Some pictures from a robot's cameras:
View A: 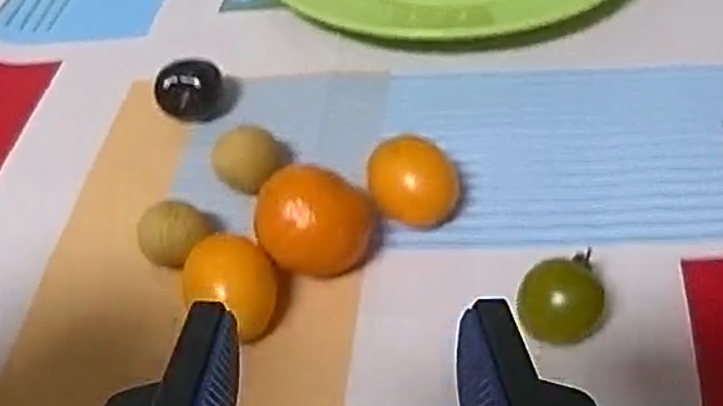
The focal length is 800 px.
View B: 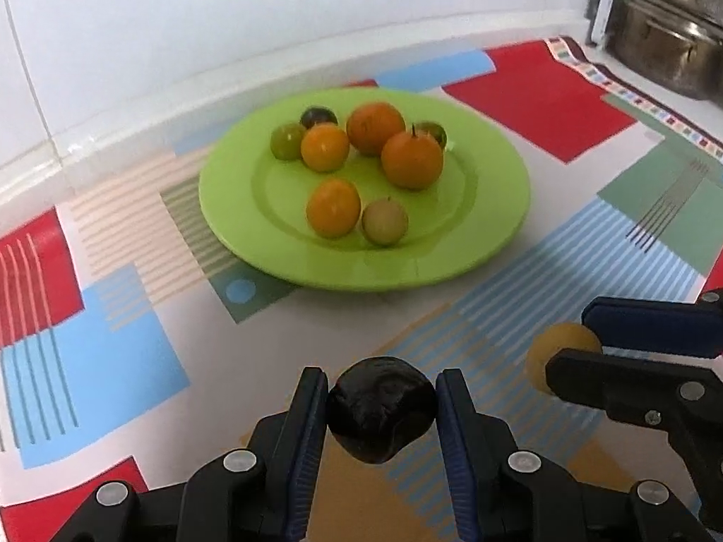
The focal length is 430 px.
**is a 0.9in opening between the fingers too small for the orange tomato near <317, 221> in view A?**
Yes

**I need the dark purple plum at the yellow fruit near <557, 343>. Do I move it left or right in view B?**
right

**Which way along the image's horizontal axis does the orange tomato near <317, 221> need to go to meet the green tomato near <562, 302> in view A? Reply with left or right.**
right

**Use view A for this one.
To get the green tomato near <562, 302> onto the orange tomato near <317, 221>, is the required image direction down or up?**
up

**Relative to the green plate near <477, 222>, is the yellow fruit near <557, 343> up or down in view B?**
down

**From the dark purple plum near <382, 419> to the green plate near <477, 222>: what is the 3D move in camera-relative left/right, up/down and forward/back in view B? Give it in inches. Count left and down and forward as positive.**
-2.3, -2.6, +5.9

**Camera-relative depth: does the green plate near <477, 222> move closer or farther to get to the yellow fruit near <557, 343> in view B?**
closer

